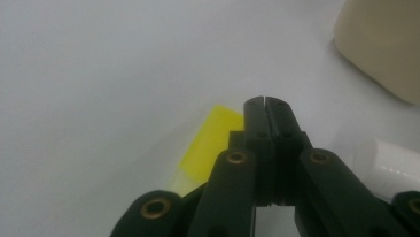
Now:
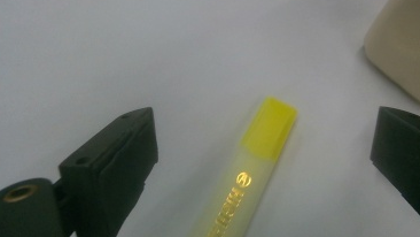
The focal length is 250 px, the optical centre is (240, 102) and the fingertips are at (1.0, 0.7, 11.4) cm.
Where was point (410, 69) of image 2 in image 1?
[385, 61]
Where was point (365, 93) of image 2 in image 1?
[336, 92]
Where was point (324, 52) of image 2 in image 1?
[289, 48]
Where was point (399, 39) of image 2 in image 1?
[370, 27]
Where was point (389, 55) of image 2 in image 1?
[361, 47]
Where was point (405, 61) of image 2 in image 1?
[379, 52]
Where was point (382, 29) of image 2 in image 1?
[350, 16]
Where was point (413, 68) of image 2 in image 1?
[389, 60]
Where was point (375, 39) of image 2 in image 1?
[344, 29]
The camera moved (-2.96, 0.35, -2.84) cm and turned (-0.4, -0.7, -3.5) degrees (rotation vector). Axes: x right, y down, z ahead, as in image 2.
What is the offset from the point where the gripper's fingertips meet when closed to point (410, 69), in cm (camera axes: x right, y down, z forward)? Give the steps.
Match in image 1: (385, 61)
Lens distortion: small
Without the rotation = (385, 61) rotated by (0.4, 0.7, 3.5) degrees = (392, 68)
Disparity in x = 392 - 410 = -18 px
Pixels from centre = 392 - 240 = 152 px
Depth = (focal length · move right - pixels from centre · move ahead) / disparity = (250 · (-2.96) - 152 · (-2.84)) / (-18) = (-740 - (-431.68)) / (-18) = -308.32 / (-18) = 17.1 cm
Right of the camera ≈ 11.8 cm
Down from the camera ≈ -2.3 cm
Offset = (right, down, depth) - fingertips = (11.8, -2.3, 17.1) - (1.0, 0.7, 11.4) = (10.8, -3.0, 5.7) cm
Would the fingertips close on that exact spot? no
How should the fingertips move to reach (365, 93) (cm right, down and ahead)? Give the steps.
Match in image 1: (336, 92)
Lens distortion: small
Without the rotation = (336, 92) rotated by (0.4, 0.7, 3.5) degrees = (340, 96)
Disparity in x = 340 - 365 = -25 px
Pixels from centre = 340 - 240 = 100 px
Depth = (focal length · move right - pixels from centre · move ahead) / disparity = (250 · (-2.96) - 100 · (-2.84)) / (-25) = (-740 - (-284)) / (-25) = -456 / (-25) = 18.2 cm
Right of the camera = (x - centre x) · depth / focal length = (365 - 240) · 18.2 / 250 = 9.1 cm
Down from the camera = (y - centre y) · depth / focal length = (93 - 102) · 18.2 / 250 = -0.7 cm
Offset = (right, down, depth) - fingertips = (9.1, -0.7, 18.2) - (1.0, 0.7, 11.4) = (8.1, -1.4, 6.8) cm
Would the fingertips close on that exact spot? no
